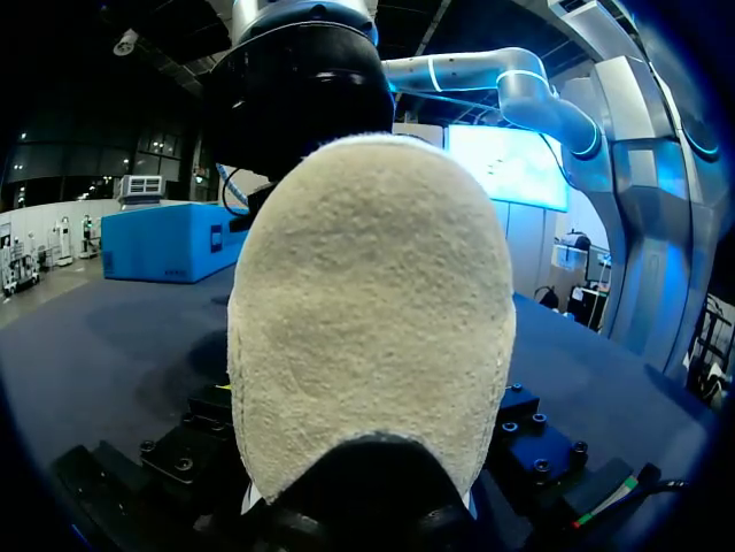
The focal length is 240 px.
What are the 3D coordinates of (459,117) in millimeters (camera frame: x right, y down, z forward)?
(1712, -2971, 3444)

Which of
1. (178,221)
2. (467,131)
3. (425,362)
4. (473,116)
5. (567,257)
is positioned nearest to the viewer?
(425,362)

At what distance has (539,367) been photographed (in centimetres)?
17.7

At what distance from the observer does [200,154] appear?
433.0 centimetres

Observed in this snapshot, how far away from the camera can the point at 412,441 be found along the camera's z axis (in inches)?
1.53

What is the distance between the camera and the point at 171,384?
120mm

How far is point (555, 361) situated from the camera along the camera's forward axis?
18.3 cm

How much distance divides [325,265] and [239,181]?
2845 millimetres

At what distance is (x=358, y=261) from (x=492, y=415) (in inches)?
1.87

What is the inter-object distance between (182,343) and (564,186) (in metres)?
2.20

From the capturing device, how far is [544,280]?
92.15 inches

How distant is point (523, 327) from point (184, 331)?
407mm

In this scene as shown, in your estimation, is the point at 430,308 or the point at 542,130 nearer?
the point at 430,308

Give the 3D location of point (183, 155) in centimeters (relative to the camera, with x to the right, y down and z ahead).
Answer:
(-441.4, -303.5, 403.7)

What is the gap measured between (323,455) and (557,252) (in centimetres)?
324.1

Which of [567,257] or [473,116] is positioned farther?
[473,116]

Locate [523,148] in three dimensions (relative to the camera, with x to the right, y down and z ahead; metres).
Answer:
(1.256, -1.057, 1.424)

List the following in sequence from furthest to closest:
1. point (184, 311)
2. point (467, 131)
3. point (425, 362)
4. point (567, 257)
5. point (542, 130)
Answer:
point (567, 257) → point (467, 131) → point (542, 130) → point (184, 311) → point (425, 362)

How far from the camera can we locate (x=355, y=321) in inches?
1.71

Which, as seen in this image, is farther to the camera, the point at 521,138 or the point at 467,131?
the point at 467,131

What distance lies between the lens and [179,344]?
17.1 centimetres

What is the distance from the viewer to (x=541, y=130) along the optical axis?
0.34 metres

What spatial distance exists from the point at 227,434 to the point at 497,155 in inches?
84.21
